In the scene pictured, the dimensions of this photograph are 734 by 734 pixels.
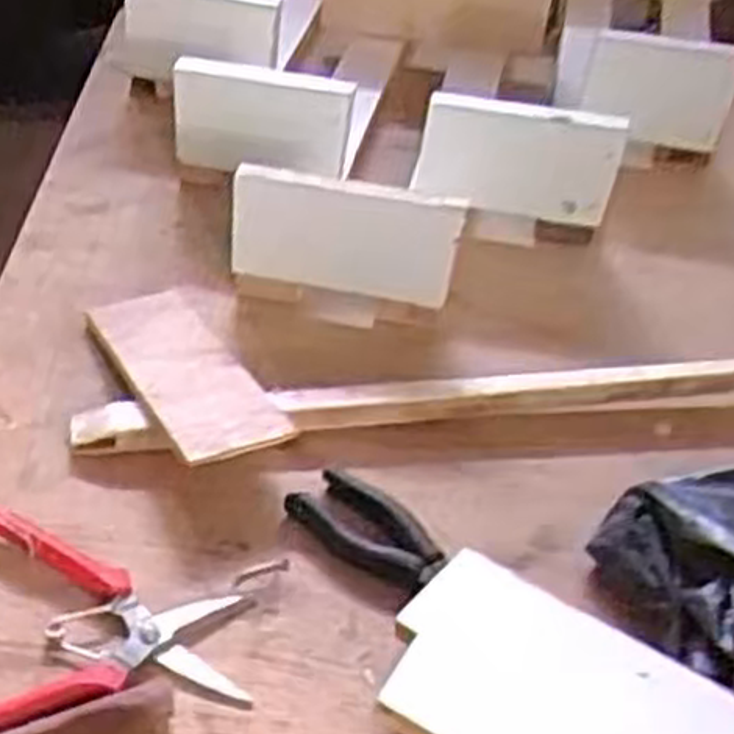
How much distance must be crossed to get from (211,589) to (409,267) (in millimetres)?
273

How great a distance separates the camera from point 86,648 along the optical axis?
0.572 m

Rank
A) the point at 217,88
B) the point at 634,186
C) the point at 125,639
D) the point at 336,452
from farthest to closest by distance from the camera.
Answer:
the point at 634,186
the point at 217,88
the point at 336,452
the point at 125,639

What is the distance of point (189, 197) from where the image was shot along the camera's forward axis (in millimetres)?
891

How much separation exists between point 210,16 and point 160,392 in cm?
39.3

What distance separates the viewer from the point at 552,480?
71.4cm

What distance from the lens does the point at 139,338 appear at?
29.40 inches

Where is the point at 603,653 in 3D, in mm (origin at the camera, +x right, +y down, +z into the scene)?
(114, 141, 557)

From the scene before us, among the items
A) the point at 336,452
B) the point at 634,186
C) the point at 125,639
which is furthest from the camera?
the point at 634,186

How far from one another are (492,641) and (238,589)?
150mm

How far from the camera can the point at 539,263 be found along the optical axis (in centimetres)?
88.0

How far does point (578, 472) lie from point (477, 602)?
17.4cm

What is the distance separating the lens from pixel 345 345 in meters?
0.793

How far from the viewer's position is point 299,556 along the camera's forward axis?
635 millimetres

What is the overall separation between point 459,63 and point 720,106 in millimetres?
251

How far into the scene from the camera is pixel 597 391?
0.750 metres

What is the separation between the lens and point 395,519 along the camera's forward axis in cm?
65.7

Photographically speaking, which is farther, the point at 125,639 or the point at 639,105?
the point at 639,105

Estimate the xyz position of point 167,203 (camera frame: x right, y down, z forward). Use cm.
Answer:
(-15.7, -12.6, 88.1)

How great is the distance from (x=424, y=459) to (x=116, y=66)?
508mm

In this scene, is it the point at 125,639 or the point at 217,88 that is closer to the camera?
the point at 125,639

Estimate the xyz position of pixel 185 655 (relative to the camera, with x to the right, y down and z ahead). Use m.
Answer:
(-0.096, 0.153, 0.576)

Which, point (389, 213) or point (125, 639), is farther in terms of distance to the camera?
point (389, 213)
